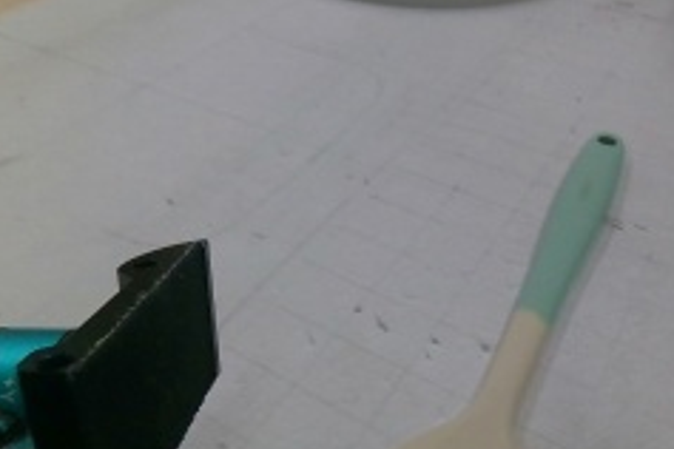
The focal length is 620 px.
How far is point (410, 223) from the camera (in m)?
0.214
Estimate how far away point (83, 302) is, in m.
0.186
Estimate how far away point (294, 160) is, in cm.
23.9
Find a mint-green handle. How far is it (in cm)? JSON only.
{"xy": [584, 191], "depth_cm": 22.8}
